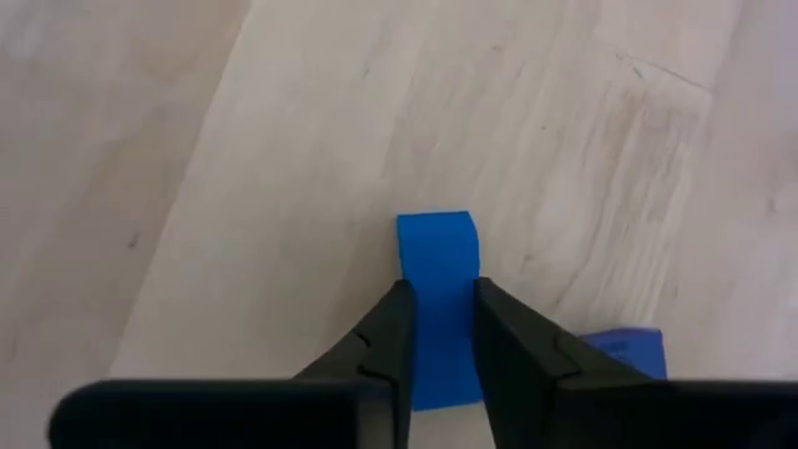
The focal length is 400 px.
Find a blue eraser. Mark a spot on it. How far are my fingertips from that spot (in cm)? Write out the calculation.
Where the fingertips would meet: pixel (439, 295), depth ≈ 10.9 cm
Blue eraser: pixel (439, 243), depth ≈ 9.6 cm
Ahead = object depth − fingertip depth = 9.6 − 10.9 = -1.3 cm
Right of the fingertips ≈ -0.1 cm
Down from the fingertips ≈ -1.4 cm
Distance = √(ahead² + right² + down²) = √((-1.3)² + (-0.1)² + (-1.4)²) = 1.9 cm
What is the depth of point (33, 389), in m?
0.086
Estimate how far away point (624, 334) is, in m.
0.097
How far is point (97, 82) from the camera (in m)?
0.087
